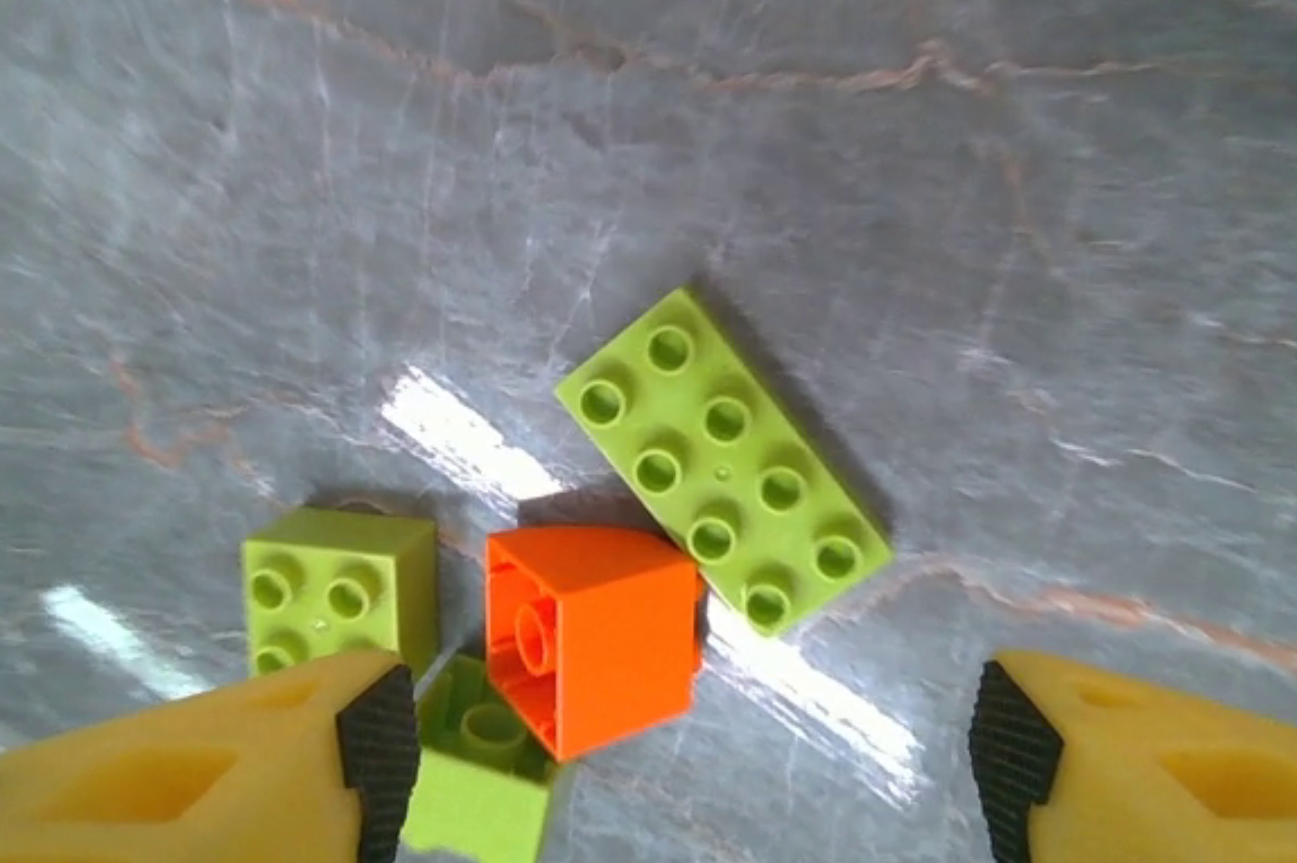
The actual distance between the long lime lego located at (724, 459) and the orange lego located at (593, 640) is close to 4 centimeters.
The orange lego located at (593, 640) is roughly 4 centimeters across.
From the lens, the orange lego located at (593, 640) is about 15 centimeters away.
Looking through the camera, the long lime lego located at (724, 459) is about 16 centimeters away.
